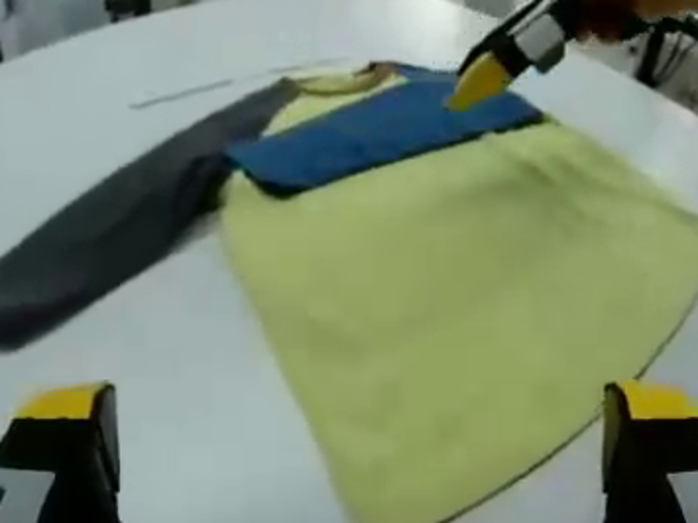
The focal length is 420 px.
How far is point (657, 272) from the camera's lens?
0.794 feet

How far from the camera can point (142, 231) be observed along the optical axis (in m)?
0.263

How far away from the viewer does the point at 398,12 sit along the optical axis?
0.726m

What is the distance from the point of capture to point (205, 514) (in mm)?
148

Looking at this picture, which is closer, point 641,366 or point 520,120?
point 641,366

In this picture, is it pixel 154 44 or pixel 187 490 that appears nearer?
pixel 187 490

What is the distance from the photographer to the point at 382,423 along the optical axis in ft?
0.596

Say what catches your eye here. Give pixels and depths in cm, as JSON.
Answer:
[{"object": "grey sleeve", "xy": [85, 240], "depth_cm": 25.5}, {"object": "blue sleeve", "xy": [370, 130], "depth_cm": 35.0}]

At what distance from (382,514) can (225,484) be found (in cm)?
6.8

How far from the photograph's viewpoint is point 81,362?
194mm

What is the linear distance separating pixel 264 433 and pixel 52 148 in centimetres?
38.5

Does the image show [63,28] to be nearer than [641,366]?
No

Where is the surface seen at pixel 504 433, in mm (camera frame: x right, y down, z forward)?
(72, 82, 175)

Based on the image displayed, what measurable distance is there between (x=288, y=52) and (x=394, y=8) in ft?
1.207

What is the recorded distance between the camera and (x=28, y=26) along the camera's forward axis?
116.5 centimetres

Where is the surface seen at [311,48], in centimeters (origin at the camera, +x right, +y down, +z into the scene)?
(-5.5, -30.6, 54.6)

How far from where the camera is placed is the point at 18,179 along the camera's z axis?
1.034ft

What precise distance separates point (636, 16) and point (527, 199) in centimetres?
17.7
